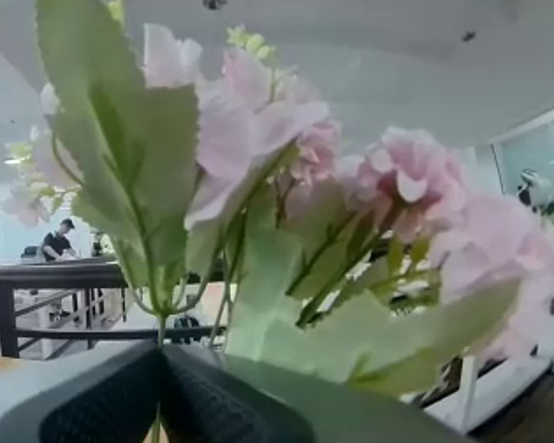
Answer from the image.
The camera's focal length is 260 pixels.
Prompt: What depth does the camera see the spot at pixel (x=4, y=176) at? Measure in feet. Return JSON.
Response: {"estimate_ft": 10.7}

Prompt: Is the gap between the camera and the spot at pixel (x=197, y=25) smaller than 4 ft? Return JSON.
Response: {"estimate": false}

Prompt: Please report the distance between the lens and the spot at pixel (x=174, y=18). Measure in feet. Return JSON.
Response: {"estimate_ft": 7.2}

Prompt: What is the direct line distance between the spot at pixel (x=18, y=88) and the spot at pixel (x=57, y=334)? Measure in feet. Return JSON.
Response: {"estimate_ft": 12.2}

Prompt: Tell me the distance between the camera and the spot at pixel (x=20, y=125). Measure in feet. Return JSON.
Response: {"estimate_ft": 9.3}

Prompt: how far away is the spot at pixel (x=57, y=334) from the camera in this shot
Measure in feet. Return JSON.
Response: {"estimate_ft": 2.1}

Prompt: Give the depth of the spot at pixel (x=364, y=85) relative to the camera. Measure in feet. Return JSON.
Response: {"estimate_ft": 14.9}

